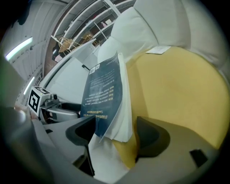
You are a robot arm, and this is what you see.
dist the surface at (107, 45) to the surface at (116, 47)?
=> I'd say 0.062 m.
The surface at (98, 72): less than 0.43 m from camera?
=> yes
Let me know the depth of the surface at (107, 45).
=> Approximately 0.227 m.
At what distance from the camera does the surface at (113, 46) appear?
=> Estimated at 0.212 m.
How distant is the surface at (98, 72) from the surface at (113, 46)?
=> About 0.153 m.
So how far away from us is the surface at (116, 47) in this picture?
=> Looks like 0.207 m.
